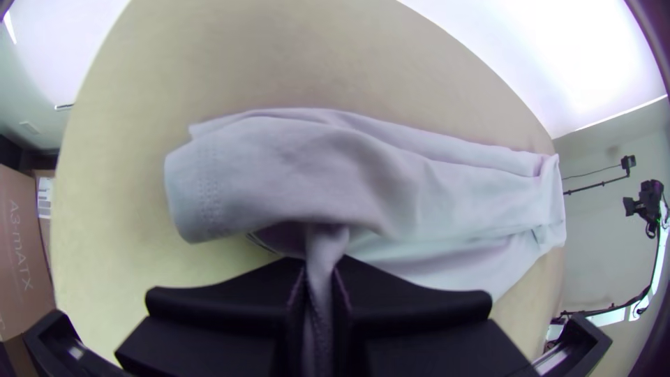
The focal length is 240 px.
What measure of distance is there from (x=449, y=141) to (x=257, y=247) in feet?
0.622

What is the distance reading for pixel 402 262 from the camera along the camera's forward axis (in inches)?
6.59

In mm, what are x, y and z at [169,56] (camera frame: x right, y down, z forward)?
(-98, -88, 116)

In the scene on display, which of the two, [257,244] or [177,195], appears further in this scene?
[257,244]

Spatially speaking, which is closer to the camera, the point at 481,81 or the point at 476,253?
the point at 476,253

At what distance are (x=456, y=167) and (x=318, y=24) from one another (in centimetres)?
17.7

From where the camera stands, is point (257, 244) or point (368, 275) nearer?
point (368, 275)

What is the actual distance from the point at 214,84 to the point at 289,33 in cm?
7.6

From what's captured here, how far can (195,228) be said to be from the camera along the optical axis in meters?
0.094

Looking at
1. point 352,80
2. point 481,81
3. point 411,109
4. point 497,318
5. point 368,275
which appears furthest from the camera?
point 481,81

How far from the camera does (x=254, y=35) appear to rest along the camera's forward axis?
14.3 cm

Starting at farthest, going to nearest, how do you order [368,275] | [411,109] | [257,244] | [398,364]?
[411,109]
[257,244]
[368,275]
[398,364]

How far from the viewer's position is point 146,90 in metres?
0.108

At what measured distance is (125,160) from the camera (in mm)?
99

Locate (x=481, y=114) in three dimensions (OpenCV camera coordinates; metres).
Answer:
(0.224, -0.106, 0.267)

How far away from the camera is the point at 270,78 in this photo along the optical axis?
0.469 feet

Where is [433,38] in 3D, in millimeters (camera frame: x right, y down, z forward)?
(156, -211, 256)

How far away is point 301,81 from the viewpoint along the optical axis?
0.500ft

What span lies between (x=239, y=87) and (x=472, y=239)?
0.238 m

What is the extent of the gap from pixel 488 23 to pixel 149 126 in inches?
19.49

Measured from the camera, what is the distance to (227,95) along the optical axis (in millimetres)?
129

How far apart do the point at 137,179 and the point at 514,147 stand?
486 millimetres

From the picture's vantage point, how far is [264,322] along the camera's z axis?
3.8 cm
